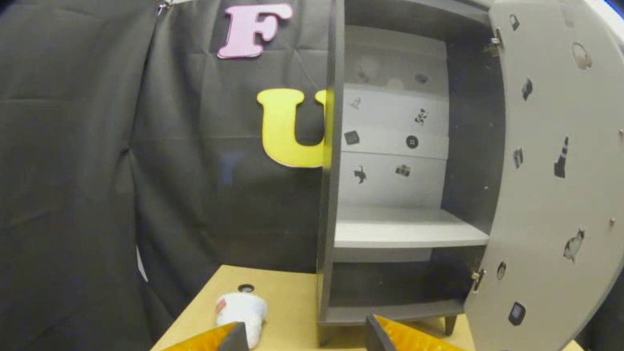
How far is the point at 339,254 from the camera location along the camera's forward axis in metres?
0.737

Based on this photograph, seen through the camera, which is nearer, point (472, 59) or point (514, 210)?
point (514, 210)

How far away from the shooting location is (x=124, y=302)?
680 millimetres

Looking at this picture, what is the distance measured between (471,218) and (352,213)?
312mm

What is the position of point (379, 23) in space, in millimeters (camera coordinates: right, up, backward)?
(196, 506, -610)

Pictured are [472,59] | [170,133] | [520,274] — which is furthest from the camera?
[170,133]

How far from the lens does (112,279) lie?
0.654 m

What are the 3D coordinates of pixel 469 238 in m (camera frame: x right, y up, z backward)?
(0.337, -0.145, -0.461)

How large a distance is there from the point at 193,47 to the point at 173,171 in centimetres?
58.0

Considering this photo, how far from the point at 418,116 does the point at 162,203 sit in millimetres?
980

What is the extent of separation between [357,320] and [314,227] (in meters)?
0.505

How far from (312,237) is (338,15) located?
82.2 centimetres

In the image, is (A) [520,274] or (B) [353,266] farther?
(B) [353,266]

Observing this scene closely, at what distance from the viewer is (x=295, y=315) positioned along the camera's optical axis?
2.119 feet

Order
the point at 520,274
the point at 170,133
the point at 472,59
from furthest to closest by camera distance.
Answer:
the point at 170,133
the point at 472,59
the point at 520,274

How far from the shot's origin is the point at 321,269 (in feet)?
1.563

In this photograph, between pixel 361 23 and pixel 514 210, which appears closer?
pixel 514 210

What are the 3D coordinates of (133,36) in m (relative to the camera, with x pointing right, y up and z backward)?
(-0.716, 0.670, -0.711)

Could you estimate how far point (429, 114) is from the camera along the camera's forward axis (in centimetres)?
70.4

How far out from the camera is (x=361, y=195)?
28.79 inches

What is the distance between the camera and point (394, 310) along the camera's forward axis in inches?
19.20

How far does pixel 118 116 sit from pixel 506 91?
1.170 m

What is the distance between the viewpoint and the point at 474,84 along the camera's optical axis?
1.744 feet
